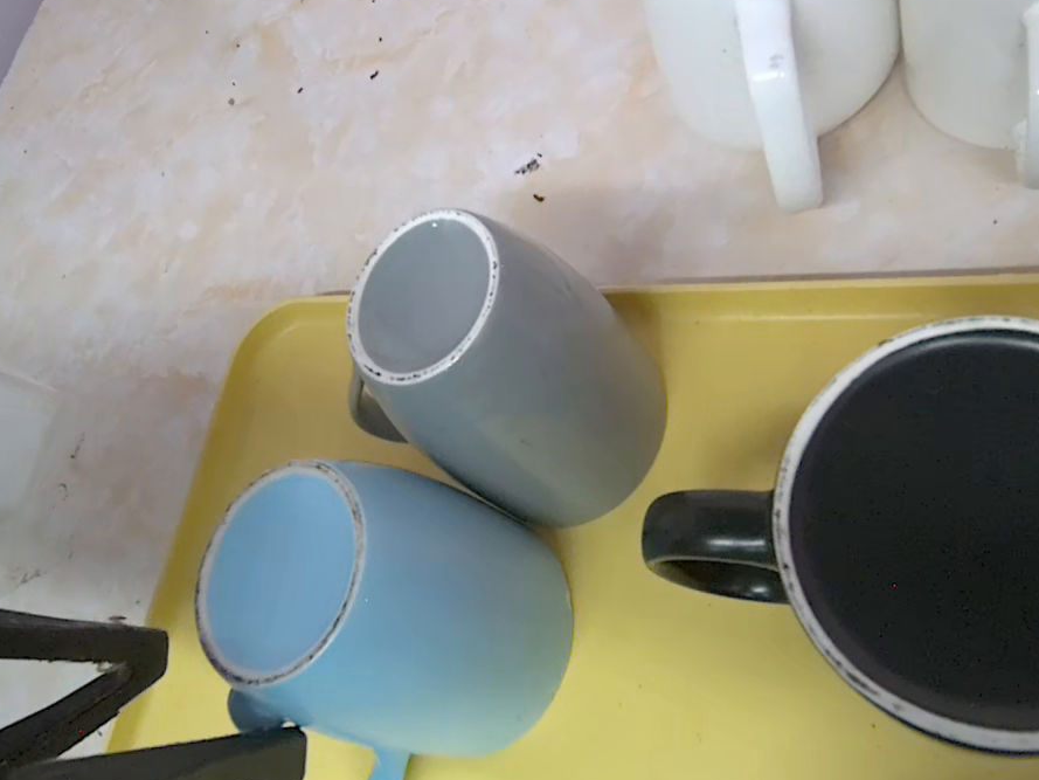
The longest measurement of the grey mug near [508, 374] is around 4.6 inches.
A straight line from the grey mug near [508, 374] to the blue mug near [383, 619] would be 2.8 inches long.
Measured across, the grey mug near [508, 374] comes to 2.7 inches.
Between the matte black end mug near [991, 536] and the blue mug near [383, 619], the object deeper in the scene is the blue mug.
